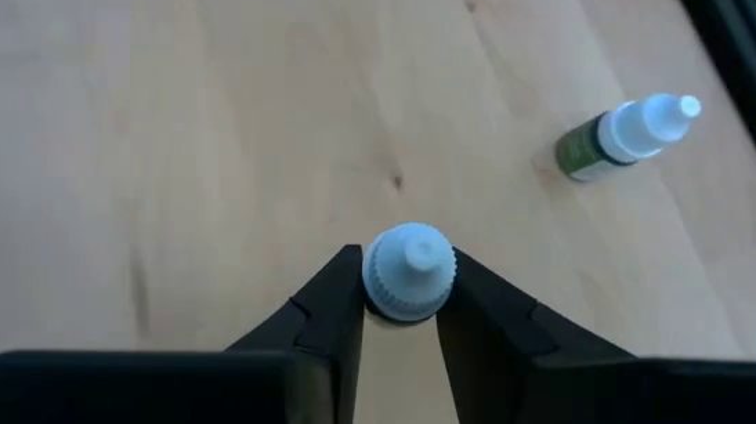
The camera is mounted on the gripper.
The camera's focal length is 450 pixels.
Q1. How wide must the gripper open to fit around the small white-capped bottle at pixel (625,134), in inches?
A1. Around 0.7 inches.

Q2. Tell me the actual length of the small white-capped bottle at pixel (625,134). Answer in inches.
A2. Around 1.9 inches.

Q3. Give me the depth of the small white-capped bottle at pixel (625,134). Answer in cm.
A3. Around 13.2 centimeters.

